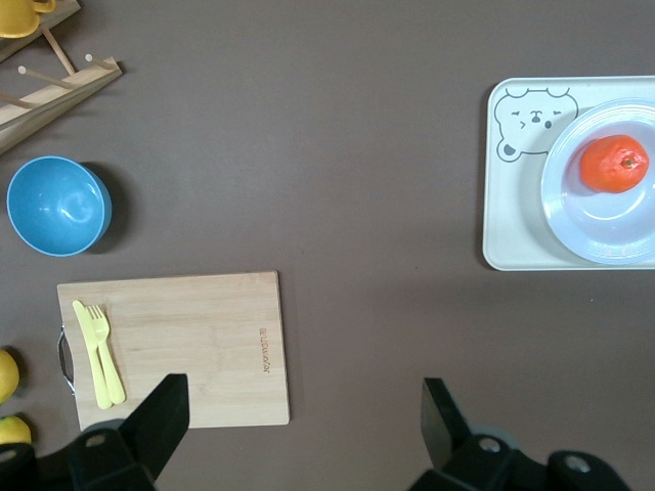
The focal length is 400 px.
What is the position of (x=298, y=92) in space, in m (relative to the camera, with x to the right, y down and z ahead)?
(-0.045, -0.220, 0.552)

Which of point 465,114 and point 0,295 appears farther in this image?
point 0,295

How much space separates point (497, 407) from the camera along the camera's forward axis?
1.980 feet

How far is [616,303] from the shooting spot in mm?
580

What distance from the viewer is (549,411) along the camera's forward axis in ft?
1.974

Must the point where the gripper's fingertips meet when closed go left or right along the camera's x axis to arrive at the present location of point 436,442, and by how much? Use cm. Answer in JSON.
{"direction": "right", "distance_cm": 4.5}

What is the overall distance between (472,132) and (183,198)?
42.3 cm

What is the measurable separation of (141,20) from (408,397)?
26.29 inches

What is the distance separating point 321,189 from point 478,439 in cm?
48.5

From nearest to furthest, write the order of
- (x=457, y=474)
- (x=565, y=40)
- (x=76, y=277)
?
(x=457, y=474), (x=565, y=40), (x=76, y=277)

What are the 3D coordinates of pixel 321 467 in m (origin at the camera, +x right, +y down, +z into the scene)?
(-0.014, 0.345, 0.624)

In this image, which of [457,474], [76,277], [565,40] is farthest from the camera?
[76,277]

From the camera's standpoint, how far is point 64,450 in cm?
10.6

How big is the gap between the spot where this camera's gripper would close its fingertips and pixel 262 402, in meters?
0.478

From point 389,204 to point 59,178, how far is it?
1.541 ft

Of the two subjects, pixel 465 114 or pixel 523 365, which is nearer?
pixel 465 114

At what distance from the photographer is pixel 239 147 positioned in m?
0.564

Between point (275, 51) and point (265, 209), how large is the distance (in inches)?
8.59

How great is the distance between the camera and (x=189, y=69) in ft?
1.810

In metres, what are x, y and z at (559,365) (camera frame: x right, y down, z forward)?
(0.345, 0.175, 0.593)

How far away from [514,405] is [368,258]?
320mm

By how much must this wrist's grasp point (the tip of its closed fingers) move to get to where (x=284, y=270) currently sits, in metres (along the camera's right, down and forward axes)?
(-0.059, -0.032, 0.422)

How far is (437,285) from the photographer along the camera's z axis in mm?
584

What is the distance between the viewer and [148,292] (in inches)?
22.94

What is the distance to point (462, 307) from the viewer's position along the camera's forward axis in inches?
23.09

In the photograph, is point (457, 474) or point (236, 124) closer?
point (457, 474)

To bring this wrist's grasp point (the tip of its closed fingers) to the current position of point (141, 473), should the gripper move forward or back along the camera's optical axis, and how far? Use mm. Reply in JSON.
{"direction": "back", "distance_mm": 79}
